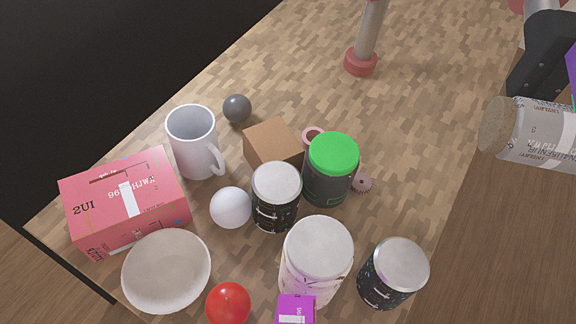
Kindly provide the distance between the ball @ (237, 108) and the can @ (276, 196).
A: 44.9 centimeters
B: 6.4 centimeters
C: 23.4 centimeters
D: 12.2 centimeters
C
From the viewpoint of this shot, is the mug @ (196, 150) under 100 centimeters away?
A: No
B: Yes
B
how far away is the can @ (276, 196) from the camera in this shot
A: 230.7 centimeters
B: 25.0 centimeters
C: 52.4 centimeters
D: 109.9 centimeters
C
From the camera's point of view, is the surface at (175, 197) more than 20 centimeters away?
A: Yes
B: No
A
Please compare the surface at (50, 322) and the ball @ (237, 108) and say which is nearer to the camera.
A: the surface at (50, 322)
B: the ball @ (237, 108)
B
